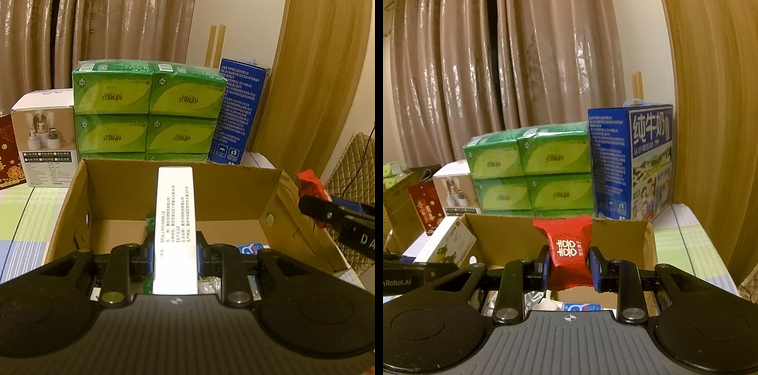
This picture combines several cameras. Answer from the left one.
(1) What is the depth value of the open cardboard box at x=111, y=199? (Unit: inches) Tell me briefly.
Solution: About 13 inches.
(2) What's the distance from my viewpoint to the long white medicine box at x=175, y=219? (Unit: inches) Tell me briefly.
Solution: That's 5 inches.
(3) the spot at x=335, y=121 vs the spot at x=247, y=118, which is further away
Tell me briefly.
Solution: the spot at x=335, y=121
